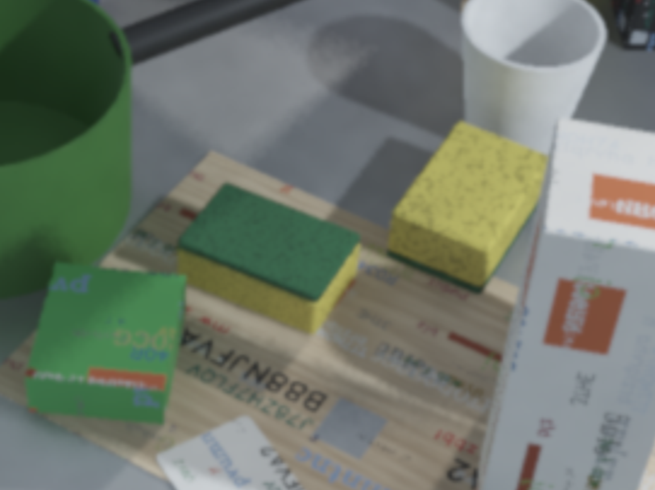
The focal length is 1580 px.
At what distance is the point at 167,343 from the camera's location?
0.801m

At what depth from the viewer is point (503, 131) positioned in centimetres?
94.0

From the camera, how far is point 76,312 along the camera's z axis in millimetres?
812

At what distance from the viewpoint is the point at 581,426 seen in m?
0.668

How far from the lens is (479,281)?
2.855ft

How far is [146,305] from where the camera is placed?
0.818 metres
